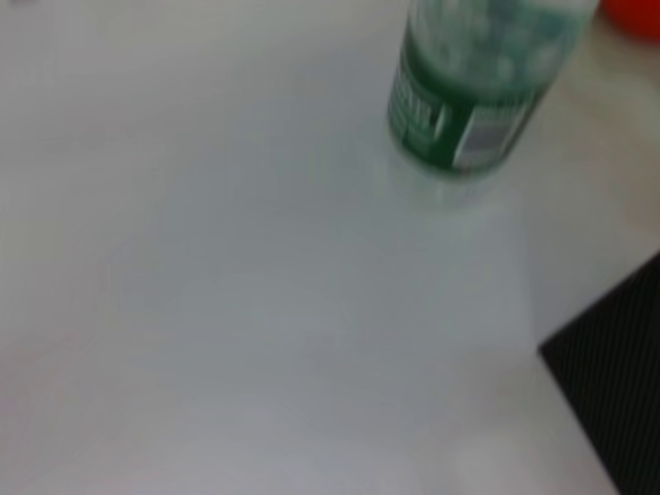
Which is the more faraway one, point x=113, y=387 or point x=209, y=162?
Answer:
point x=209, y=162
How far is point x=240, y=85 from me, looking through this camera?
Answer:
I'd estimate 12.3 inches.
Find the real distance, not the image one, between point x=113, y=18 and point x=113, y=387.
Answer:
About 7.3 inches, straight-line.
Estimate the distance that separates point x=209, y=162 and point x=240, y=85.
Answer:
About 1.8 inches apart.
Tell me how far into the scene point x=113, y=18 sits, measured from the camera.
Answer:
I'd say 12.6 inches.
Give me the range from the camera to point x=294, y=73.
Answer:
12.5 inches.
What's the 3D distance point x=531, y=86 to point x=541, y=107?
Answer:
I'd say 4.3 inches.
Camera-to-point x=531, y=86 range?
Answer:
8.7 inches.
